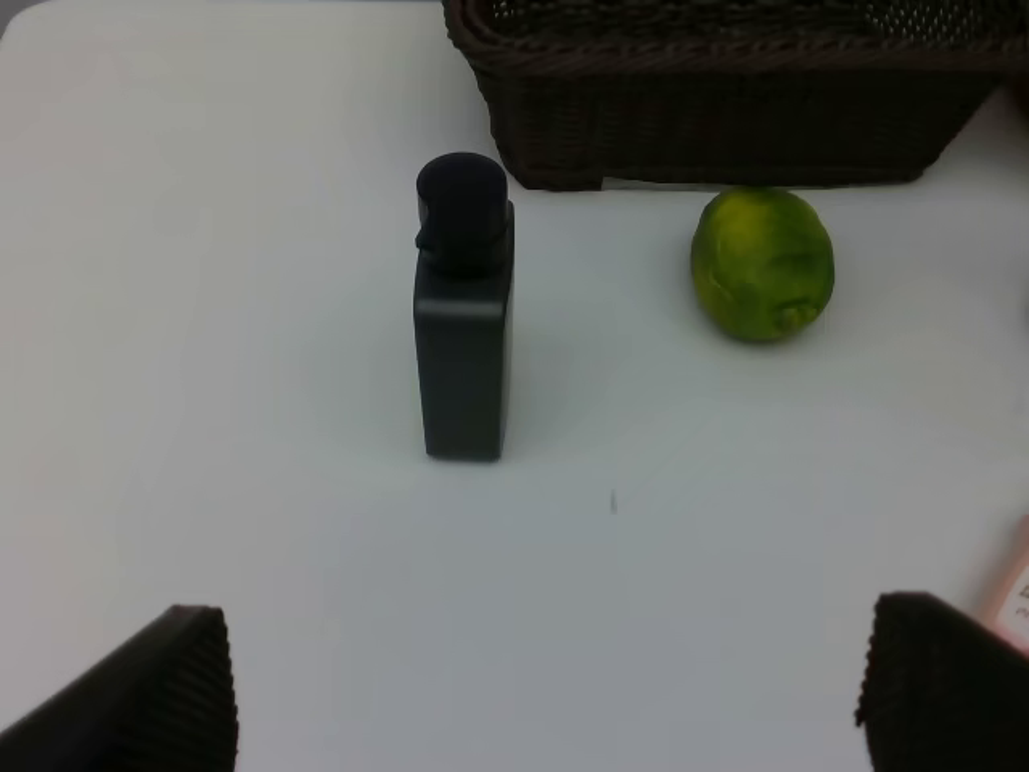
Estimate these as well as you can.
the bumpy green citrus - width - 0.065 meters.
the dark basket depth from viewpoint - 0.478 meters.
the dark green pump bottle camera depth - 0.351 meters.
